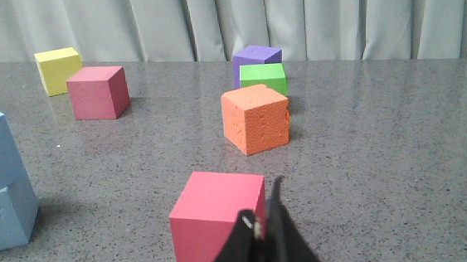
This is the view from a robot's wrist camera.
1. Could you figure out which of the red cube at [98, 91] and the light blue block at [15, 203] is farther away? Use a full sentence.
Between the red cube at [98, 91] and the light blue block at [15, 203], the one lying at greater depth is the red cube.
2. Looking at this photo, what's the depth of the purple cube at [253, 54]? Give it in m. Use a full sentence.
The z-distance from the camera to the purple cube at [253, 54] is 0.645 metres.
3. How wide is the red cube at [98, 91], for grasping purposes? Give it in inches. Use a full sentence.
The real-world width of the red cube at [98, 91] is close to 3.3 inches.
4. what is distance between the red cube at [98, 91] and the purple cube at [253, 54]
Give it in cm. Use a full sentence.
distance from the red cube at [98, 91] to the purple cube at [253, 54] is roughly 23.7 centimetres
